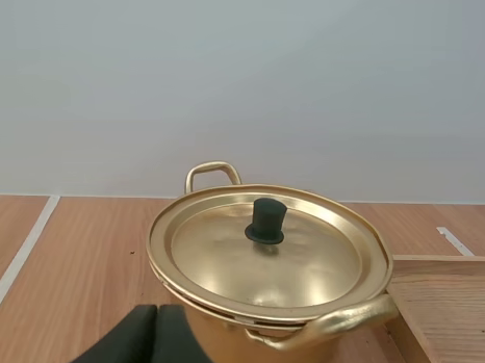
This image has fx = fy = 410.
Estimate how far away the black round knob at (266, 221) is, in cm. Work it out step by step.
Physical size ≈ 3.0 cm
Edges: (262, 242), (271, 199)
Size in pixels = √((271 - 262)² + (242 - 199)²) = 44 px
Distance = focal length · physical size / size in pixels = 410 · 3.0 / 44 = 28.0 cm
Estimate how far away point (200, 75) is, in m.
0.422
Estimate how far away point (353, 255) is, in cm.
28.2
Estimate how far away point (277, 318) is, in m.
0.217
